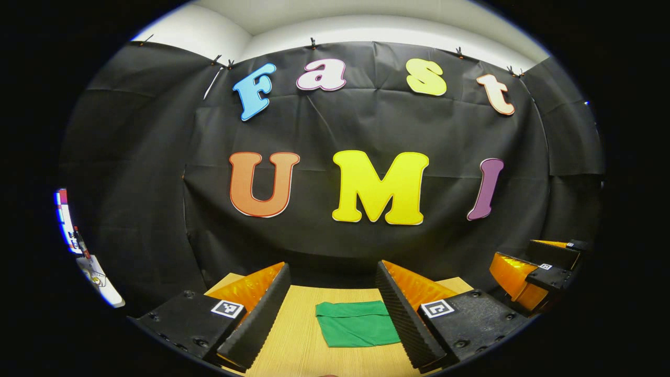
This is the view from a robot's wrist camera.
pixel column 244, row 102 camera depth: 0.48 meters.
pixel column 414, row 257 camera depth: 0.48 meters.
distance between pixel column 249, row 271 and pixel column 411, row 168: 0.68 meters.
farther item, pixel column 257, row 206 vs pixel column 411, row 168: Pixel column 257, row 206.
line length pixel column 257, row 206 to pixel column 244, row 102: 0.44 meters.
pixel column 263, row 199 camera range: 0.49 meters.
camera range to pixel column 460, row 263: 0.45 meters.
